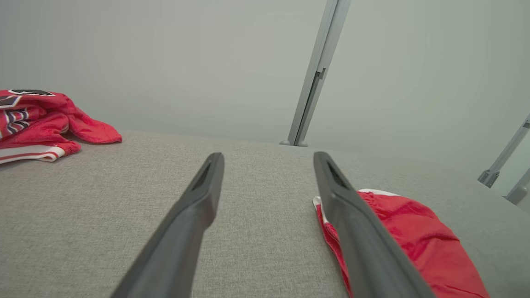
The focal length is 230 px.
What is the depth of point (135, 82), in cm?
60.2
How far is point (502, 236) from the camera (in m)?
0.335
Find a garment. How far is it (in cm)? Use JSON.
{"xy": [417, 238], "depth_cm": 23.1}
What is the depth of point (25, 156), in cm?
25.9
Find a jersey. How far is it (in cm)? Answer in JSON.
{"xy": [26, 123], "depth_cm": 25.5}
